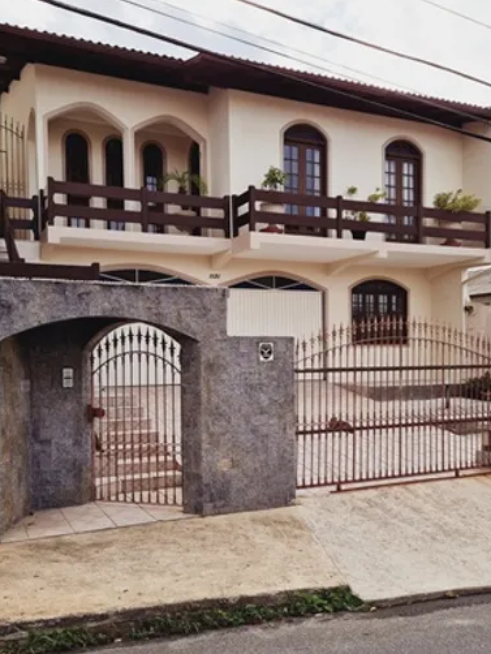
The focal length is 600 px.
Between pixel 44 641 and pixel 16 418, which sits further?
pixel 16 418

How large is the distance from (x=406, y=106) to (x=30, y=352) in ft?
39.4

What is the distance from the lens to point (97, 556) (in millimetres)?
5383

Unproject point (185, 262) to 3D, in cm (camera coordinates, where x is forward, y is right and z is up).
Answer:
(1378, -136, 145)

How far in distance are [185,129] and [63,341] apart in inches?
337

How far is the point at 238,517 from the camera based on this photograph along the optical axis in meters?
6.53

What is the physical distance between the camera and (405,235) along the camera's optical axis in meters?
14.7

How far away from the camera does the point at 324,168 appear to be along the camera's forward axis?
596 inches

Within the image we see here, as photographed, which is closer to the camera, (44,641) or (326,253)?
(44,641)

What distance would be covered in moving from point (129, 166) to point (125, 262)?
2147mm

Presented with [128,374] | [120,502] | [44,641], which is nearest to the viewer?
[44,641]

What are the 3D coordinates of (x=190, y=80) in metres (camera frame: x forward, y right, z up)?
(13.28, -1.17, 5.29)

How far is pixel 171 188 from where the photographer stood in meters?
14.5

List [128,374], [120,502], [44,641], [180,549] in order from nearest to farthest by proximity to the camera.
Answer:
1. [44,641]
2. [180,549]
3. [120,502]
4. [128,374]

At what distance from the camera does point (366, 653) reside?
12.9 ft

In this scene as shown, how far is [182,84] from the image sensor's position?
44.9 ft

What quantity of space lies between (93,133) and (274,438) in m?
9.83

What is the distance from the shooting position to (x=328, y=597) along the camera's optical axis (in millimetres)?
4840

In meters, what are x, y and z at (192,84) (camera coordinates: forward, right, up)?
(13.61, -1.17, 5.33)

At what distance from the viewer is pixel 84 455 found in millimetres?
7055

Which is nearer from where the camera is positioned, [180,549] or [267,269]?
[180,549]

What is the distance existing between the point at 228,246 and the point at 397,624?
389 inches

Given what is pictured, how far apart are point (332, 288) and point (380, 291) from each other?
172 cm
